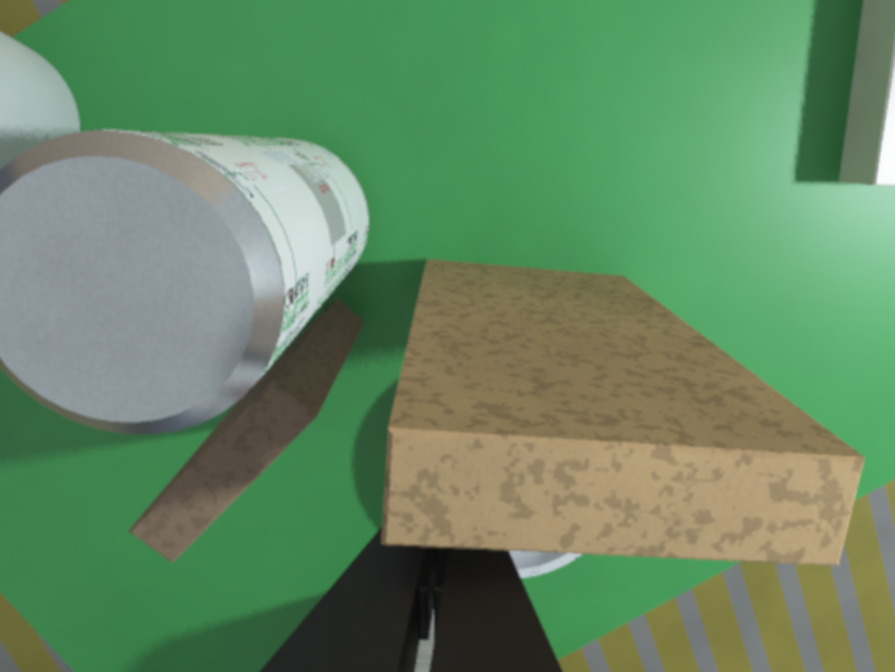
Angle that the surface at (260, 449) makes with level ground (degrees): 0
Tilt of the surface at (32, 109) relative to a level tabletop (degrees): 82
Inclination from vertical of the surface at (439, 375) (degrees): 0
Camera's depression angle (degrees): 75
